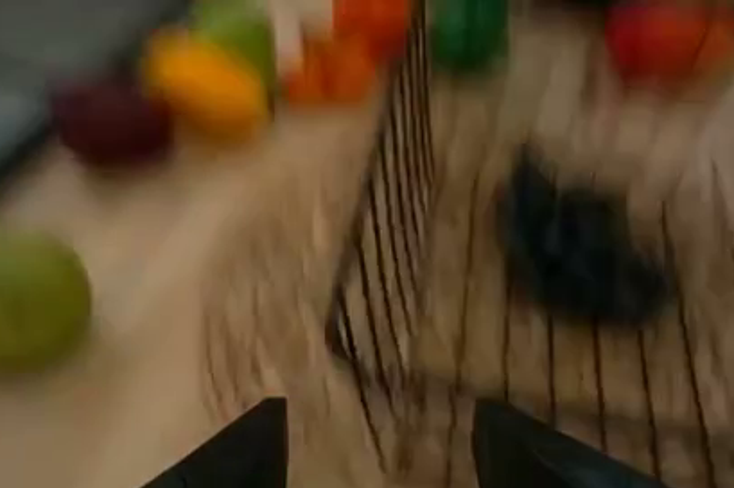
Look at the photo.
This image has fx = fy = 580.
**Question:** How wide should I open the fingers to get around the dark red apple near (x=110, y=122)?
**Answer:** Close to 7.7 centimeters.

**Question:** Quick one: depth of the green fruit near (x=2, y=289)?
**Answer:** I'd say 29.2 centimeters.

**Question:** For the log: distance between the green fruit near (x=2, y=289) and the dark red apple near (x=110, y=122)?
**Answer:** Around 15.5 centimeters, point to point.

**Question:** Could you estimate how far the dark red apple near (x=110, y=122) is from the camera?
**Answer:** Close to 39.0 centimeters.

